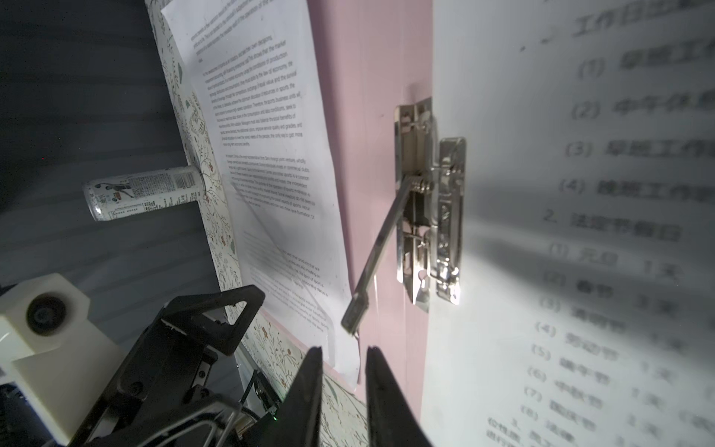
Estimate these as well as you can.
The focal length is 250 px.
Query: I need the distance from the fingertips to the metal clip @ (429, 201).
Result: Approx. 3 in
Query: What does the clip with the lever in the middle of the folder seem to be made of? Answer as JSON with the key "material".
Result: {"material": "metal"}
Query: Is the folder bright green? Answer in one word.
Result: No
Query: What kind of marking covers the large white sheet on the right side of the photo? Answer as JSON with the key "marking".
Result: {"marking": "printed Chinese text in a numbered list"}
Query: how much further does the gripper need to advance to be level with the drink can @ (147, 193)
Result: Approx. 12 in
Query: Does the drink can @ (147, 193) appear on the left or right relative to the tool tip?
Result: Left
